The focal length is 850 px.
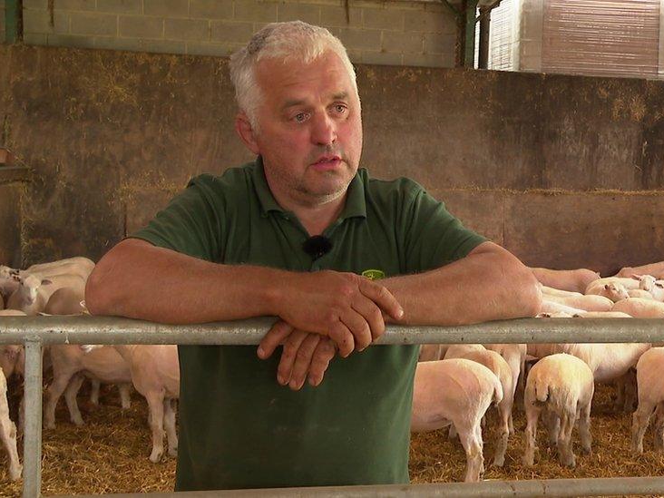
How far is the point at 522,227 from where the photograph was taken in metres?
10.4

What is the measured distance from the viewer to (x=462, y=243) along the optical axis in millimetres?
2159

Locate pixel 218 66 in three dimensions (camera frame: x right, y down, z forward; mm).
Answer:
(-1295, -2078, 9730)

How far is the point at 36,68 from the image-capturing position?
9369 millimetres

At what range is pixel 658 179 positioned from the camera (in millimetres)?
10579

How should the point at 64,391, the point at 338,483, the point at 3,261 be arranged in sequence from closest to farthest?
the point at 338,483, the point at 64,391, the point at 3,261

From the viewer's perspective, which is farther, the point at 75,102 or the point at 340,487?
the point at 75,102

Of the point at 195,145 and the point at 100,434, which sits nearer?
the point at 100,434

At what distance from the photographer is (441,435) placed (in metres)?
6.15

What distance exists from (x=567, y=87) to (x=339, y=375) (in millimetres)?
9017

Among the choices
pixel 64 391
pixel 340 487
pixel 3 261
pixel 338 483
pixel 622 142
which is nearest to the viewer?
pixel 340 487

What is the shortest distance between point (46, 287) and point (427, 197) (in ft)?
21.1

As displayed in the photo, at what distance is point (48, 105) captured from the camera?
9.45 m

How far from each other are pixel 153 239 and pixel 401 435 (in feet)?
2.70

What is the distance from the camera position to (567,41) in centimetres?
1255

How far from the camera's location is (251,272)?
1.81 metres

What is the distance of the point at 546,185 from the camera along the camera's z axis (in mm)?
10417

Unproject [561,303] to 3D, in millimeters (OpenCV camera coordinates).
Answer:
(2163, 512, 7893)

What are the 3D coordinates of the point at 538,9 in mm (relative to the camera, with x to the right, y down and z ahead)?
(3077, -3572, 12525)

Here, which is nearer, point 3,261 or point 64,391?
point 64,391

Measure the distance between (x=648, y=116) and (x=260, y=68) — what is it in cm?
932

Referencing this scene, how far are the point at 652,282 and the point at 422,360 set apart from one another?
3.41m

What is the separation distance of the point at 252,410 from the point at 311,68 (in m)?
0.88
